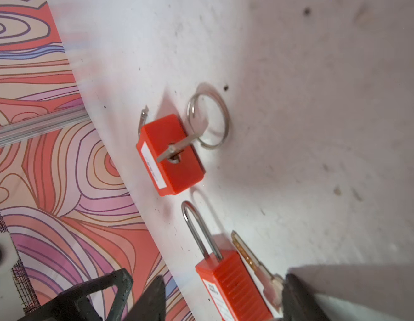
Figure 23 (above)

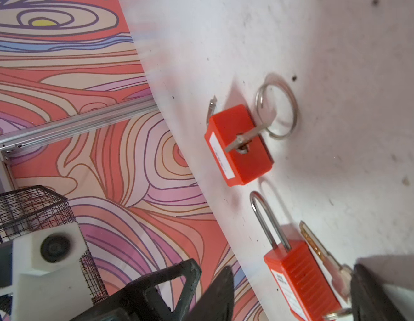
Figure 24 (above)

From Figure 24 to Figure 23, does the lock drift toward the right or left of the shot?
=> Left.
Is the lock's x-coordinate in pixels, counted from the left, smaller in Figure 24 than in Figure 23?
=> No.
